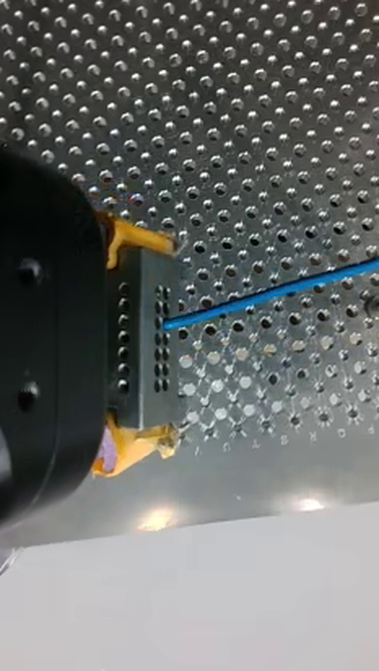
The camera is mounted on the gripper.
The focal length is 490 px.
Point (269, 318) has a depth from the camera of 14.2 inches.
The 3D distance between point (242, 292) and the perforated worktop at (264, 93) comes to 6.0 inches.
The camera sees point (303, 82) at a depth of 14.9 inches.
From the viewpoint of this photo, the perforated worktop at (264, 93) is 14.7 inches away.
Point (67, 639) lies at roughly 14.0 inches from the camera.
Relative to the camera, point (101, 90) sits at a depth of 14.4 inches.
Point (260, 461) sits 14.0 inches from the camera.
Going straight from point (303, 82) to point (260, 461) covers 11.3 inches.
